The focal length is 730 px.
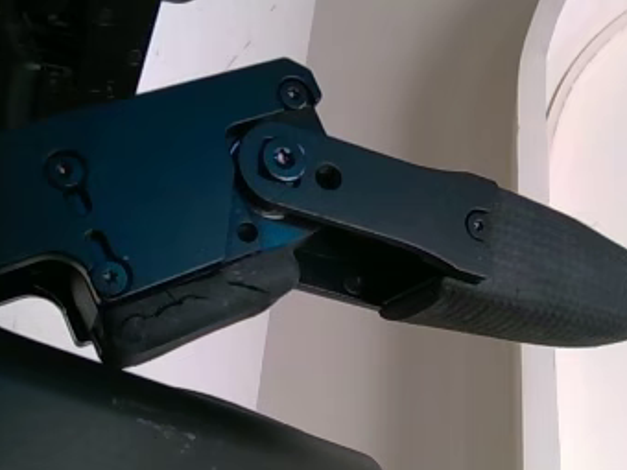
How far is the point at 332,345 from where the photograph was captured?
707 mm

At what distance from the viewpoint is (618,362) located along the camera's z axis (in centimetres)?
63.3

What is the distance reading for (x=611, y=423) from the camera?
61.7cm

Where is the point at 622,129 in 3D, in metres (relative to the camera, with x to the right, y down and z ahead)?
(0.306, -0.104, 0.717)

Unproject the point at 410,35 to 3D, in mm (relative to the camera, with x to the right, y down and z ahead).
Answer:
(110, -226, 837)

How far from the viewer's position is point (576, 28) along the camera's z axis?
0.723 metres

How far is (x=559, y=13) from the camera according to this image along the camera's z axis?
66.8 cm

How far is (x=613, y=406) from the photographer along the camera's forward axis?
62.2 centimetres

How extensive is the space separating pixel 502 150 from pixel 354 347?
25.5 cm

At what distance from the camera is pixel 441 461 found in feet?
2.049

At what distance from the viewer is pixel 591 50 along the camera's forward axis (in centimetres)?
75.7

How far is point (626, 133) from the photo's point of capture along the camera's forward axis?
0.714 metres

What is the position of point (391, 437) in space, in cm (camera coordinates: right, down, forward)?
(7.1, 18.5, 64.9)
